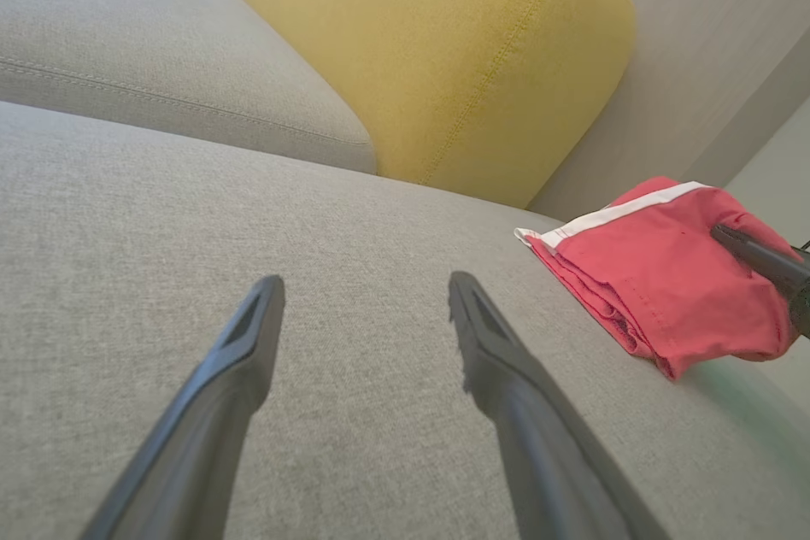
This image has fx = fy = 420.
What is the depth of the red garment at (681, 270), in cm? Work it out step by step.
Actual size ~ 15.9 cm
Edge pixels: (615, 201), (767, 360)
Apparent size = sqrt((767 - 615)**2 + (360 - 201)**2) = 220 px
Depth = focal length * actual size / apparent size = 420 * 15.9 / 220 = 30.4 cm
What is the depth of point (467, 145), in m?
0.595
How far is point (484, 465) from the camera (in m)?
0.150
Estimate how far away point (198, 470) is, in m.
0.061
